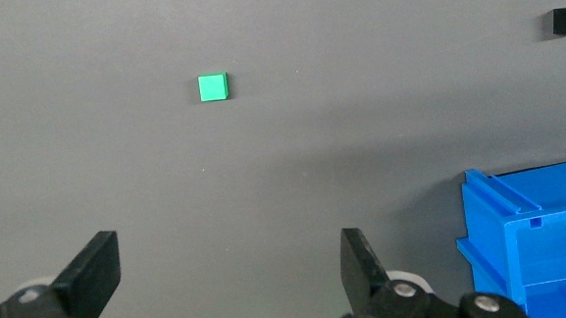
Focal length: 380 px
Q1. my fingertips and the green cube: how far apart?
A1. 16.0 inches

